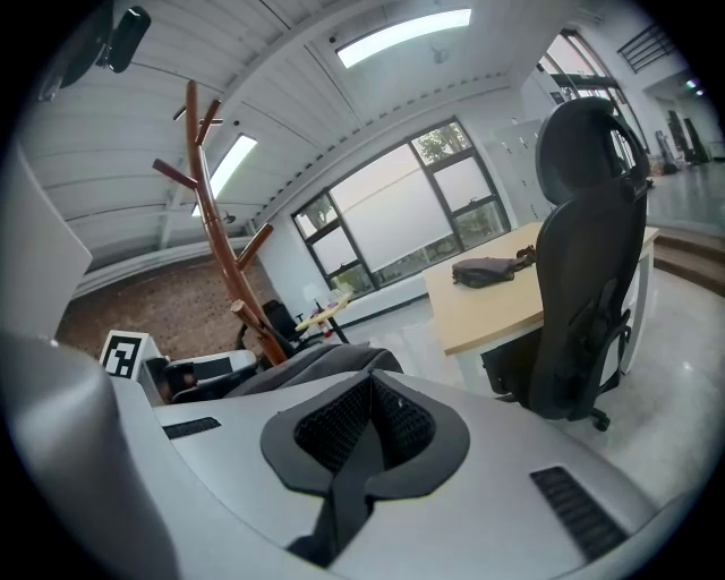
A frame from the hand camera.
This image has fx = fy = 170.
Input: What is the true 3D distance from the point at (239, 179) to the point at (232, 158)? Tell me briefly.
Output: I get 0.9 m.
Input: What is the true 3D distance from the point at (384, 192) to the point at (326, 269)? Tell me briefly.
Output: I get 1.8 m.
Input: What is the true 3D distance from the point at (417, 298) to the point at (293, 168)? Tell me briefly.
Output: I get 2.9 m.
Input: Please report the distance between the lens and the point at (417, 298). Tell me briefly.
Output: The camera is 2.8 m from the point at (417, 298).
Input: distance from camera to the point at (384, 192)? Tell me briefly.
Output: Close to 2.6 m.
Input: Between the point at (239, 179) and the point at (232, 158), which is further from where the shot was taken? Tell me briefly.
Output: I think the point at (239, 179).
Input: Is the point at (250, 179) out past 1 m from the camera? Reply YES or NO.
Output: YES
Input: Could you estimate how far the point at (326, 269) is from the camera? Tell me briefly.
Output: Roughly 3.3 m.
